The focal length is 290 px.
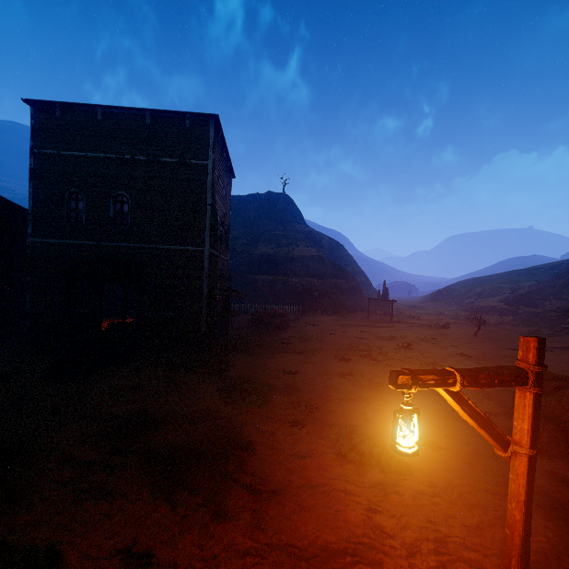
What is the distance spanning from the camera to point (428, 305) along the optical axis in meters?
53.9

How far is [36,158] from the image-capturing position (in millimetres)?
13185

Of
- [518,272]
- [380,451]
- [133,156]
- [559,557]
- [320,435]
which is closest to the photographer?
[559,557]

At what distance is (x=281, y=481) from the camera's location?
5606 mm

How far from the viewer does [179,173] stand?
44.8 ft

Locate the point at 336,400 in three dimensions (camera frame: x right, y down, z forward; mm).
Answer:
(1701, 3785, 9617)

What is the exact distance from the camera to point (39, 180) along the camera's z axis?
43.4 ft

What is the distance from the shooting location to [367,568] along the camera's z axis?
13.0 ft

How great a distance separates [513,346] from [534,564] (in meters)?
18.9

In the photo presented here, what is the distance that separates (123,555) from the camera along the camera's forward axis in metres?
3.95

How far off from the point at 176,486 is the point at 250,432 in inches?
91.6

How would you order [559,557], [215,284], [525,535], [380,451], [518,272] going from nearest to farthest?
[525,535] → [559,557] → [380,451] → [215,284] → [518,272]

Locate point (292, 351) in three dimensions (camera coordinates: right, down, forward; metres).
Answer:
(0.41, 3.47, 15.26)

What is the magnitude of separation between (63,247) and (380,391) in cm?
1491

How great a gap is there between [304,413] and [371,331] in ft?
50.8

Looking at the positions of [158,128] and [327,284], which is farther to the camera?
[327,284]

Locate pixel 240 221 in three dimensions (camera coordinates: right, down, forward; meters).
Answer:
(-7.93, -11.40, 53.46)

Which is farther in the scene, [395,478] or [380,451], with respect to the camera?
[380,451]

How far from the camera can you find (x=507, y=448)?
3057 mm

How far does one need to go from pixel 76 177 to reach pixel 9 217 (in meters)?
5.42

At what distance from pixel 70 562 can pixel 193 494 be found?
5.90ft

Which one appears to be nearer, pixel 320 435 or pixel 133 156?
pixel 320 435

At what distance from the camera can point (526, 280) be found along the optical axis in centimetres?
5068
